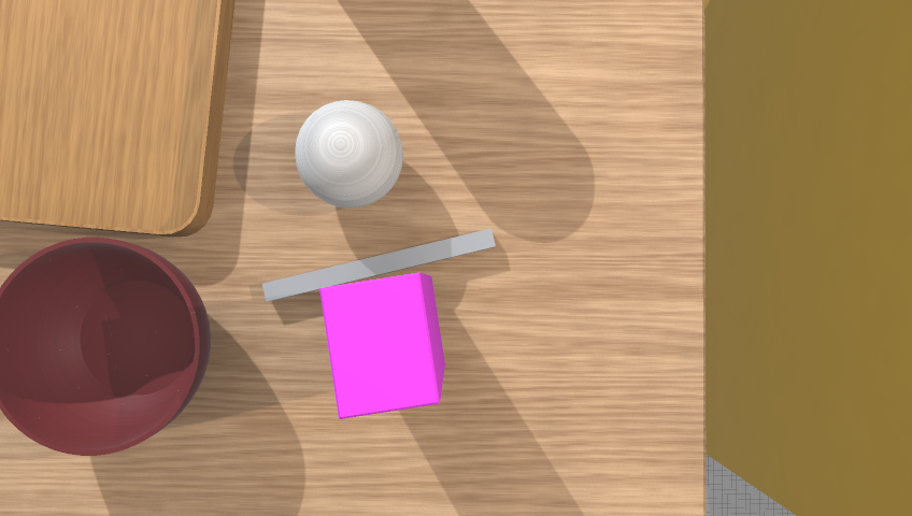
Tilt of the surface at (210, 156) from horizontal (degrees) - 89 deg
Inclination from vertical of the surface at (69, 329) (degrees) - 42 deg
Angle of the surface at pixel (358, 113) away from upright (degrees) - 47 deg
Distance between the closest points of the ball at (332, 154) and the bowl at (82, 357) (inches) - 3 inches
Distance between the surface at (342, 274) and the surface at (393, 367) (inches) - 5 inches
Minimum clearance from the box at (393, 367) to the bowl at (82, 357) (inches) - 3 inches
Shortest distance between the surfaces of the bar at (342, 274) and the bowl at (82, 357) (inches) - 1 inch
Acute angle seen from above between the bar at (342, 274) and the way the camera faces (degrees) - 77 deg
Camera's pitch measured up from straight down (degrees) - 2 deg
